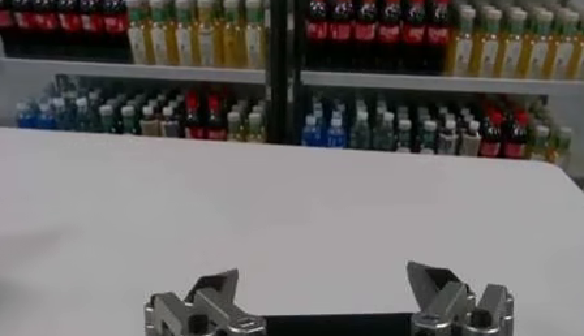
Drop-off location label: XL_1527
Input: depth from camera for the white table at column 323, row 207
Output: 516 millimeters
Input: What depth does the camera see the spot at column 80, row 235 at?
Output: 465 millimeters
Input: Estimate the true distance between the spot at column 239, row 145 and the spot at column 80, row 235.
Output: 269 millimeters
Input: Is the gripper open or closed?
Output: The gripper is open.
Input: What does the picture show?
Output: A robot gripper is over a white table, with shelves of bottled drinks in the background.
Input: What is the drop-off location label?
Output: XL_1527
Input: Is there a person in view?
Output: No, there is no person in view.
